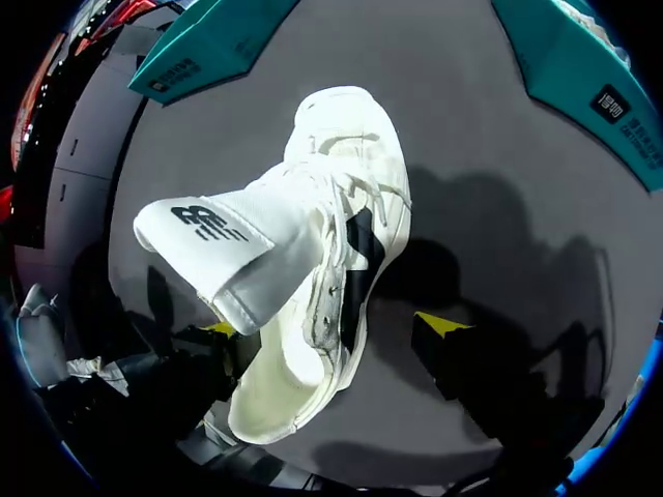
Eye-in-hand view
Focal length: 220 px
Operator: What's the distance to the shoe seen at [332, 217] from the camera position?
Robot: 0.103m
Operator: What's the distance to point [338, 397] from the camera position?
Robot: 0.197m
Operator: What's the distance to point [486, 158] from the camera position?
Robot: 0.163m
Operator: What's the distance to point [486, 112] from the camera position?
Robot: 0.161m
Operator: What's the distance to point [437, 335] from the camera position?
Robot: 0.079m
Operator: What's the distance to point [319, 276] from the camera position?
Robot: 0.097m
